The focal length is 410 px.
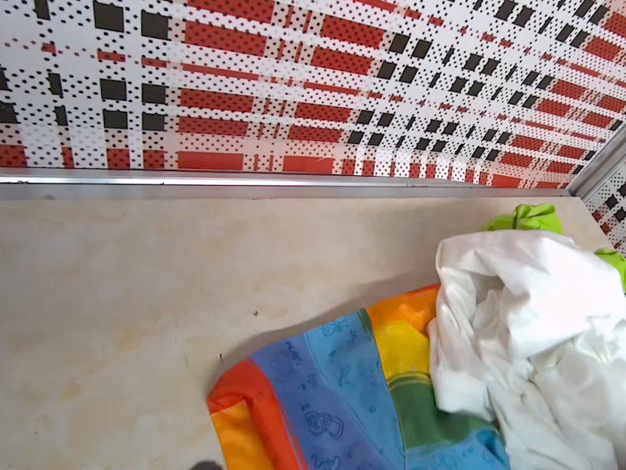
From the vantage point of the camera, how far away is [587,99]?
57.8cm

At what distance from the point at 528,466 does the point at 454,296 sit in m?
0.142

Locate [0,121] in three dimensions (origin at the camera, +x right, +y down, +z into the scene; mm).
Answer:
(-259, -91, 447)

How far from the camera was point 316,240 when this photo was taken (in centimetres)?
48.4

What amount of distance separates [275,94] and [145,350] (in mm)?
269

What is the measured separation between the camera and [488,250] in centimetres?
35.5

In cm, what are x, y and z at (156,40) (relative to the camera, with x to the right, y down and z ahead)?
(-12.7, -15.5, 40.9)

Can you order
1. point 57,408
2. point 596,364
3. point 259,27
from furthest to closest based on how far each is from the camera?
point 259,27, point 57,408, point 596,364

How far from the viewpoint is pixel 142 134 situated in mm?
489

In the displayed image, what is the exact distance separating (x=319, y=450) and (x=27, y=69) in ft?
1.219

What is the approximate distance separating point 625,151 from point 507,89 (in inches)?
12.92

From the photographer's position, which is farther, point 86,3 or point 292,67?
point 292,67

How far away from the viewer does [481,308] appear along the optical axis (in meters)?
0.349

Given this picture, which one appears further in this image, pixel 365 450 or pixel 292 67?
pixel 292 67

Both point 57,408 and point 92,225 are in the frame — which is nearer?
point 57,408

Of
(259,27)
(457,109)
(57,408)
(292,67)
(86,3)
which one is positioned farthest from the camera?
(457,109)

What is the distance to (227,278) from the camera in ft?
1.407

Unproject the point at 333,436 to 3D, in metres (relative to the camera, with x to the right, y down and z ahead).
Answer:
(0.018, 0.148, 0.325)

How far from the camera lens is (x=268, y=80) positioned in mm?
465

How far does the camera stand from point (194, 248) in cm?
44.1

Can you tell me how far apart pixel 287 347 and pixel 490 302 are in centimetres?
18.4

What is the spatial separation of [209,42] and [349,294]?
0.260 m

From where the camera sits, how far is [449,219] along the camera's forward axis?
1.867 ft
